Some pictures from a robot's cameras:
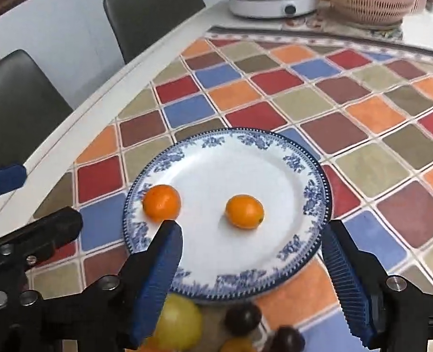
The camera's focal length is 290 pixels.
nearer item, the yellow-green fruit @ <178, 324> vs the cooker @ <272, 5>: the yellow-green fruit
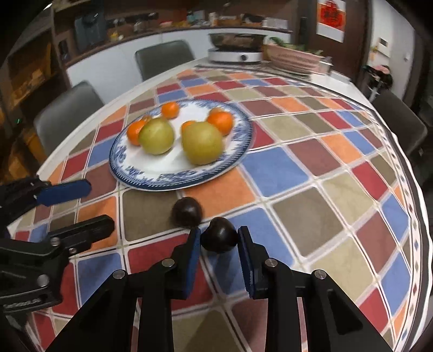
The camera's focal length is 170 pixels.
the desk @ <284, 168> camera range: 19 centimetres
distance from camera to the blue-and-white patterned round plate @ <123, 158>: 20 centimetres
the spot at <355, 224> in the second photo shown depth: 14 centimetres
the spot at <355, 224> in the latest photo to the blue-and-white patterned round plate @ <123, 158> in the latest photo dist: 31 centimetres
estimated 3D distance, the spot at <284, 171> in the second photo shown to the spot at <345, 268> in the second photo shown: 13 centimetres
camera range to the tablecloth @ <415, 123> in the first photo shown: 33 centimetres
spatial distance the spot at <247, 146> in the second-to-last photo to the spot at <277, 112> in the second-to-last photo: 9 centimetres
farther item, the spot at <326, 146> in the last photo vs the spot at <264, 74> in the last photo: the spot at <264, 74> in the last photo
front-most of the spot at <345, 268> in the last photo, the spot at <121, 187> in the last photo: the spot at <345, 268> in the last photo
